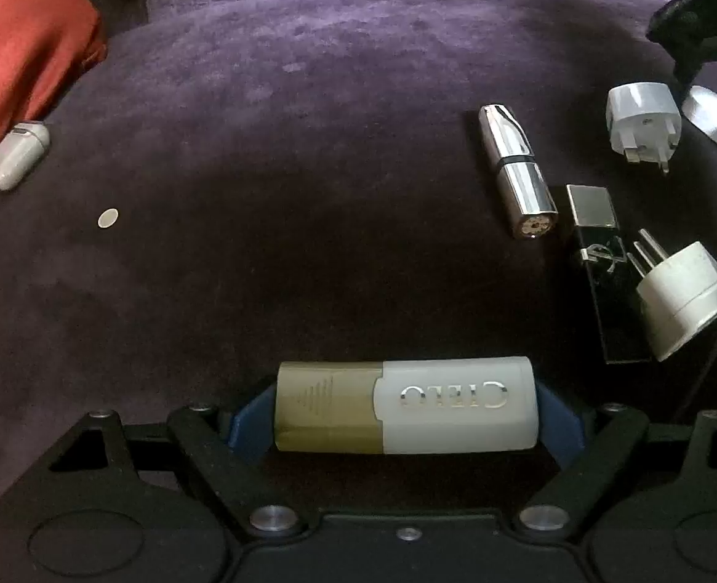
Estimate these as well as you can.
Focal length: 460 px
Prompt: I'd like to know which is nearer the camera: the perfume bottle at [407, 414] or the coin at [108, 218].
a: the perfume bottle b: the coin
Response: a

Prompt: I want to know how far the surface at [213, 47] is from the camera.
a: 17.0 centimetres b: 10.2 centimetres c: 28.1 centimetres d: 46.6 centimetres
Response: c

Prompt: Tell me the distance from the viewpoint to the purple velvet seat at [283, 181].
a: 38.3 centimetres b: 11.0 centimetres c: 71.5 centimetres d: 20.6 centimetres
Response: d

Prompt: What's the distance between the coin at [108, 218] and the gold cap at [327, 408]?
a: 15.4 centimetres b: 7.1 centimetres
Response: a

